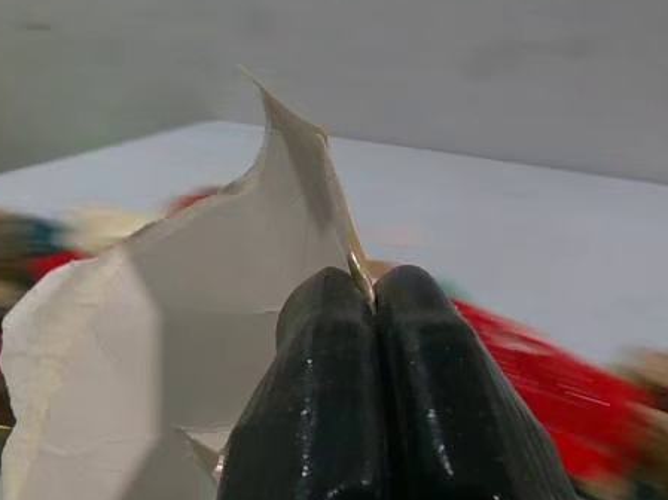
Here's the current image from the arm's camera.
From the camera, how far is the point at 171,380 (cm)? 12.9 cm.
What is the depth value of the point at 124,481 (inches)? 4.4 in.
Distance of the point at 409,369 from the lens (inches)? 2.6 in.
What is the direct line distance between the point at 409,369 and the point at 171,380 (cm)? 7.7 cm.
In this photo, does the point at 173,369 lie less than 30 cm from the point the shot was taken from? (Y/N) Y.
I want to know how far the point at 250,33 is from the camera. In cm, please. 89.0 cm.
